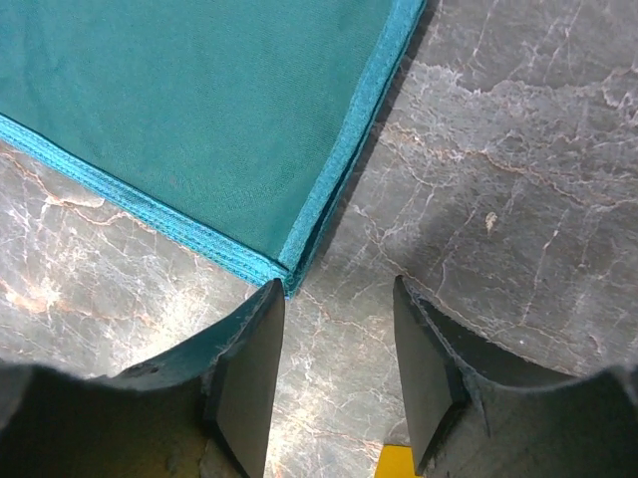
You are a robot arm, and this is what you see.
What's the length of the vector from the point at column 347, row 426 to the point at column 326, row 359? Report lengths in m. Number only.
0.032
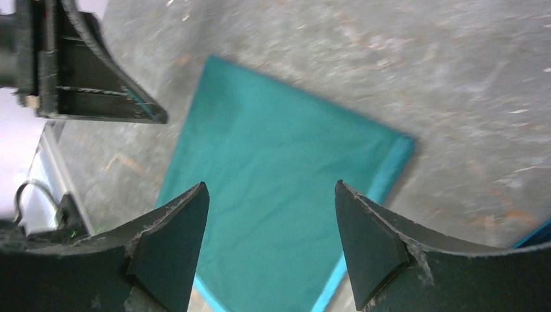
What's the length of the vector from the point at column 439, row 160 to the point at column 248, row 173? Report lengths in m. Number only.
0.169
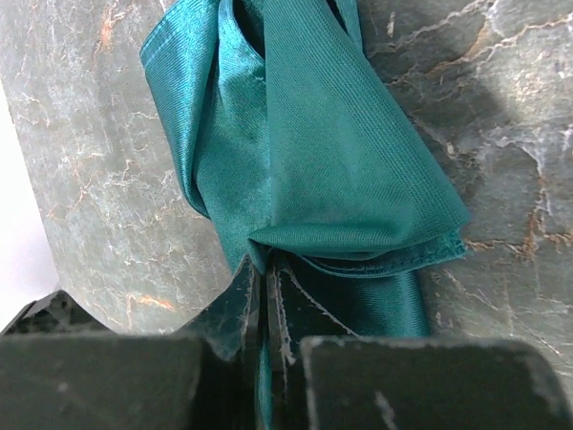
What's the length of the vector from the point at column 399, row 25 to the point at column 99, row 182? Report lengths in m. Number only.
0.248
